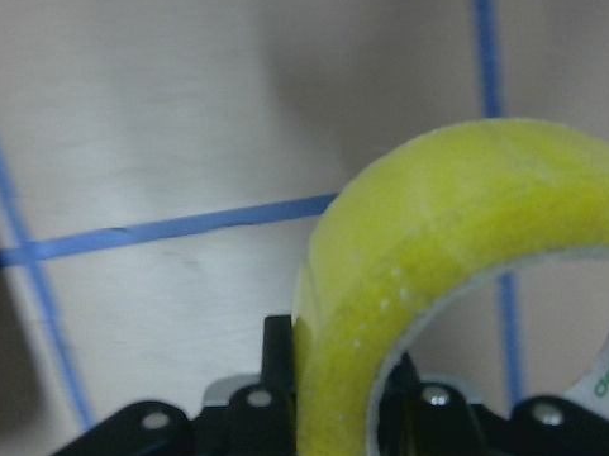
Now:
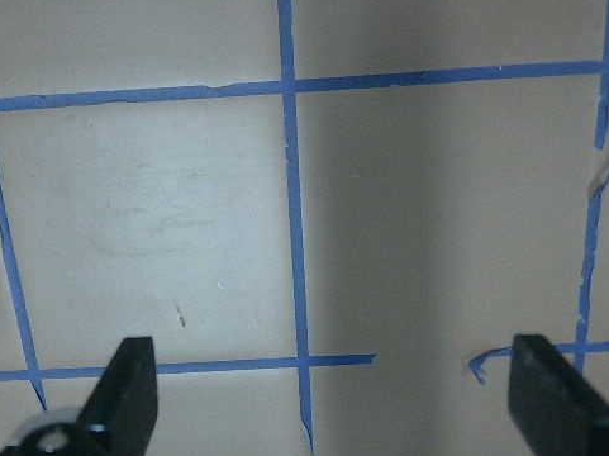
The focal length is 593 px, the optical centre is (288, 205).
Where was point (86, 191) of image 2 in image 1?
[197, 355]
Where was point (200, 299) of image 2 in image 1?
out of view
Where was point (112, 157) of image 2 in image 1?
[232, 304]
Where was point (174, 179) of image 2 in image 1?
hidden
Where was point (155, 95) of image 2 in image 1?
[293, 209]
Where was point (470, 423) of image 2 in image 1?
out of view
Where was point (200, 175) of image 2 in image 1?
hidden
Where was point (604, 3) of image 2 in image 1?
out of view
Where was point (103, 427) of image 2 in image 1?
on the gripper
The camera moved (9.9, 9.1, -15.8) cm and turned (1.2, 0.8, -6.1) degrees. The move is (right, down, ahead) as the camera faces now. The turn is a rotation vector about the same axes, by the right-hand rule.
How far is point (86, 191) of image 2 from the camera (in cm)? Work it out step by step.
In image 1: (197, 355)
Lens distortion: small
Without the rotation = (197, 355) rotated by (-1.2, -0.8, 6.1) degrees = (172, 358)
Shift in y = 358 − 191 = 167 px
Pixels from centre = 358 − 205 = 153 px
Depth = (focal length × move down − pixels from centre × move ahead) / shift = (593 × 9.1 − 153 × (-15.8)) / 167 = (5396.3 − (-2417.4)) / 167 = 7813.7 / 167 = 46.8 cm
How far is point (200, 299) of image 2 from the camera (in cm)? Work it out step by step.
In image 1: out of view, so can't triangulate
Depth by eye ≈ 49.5 cm
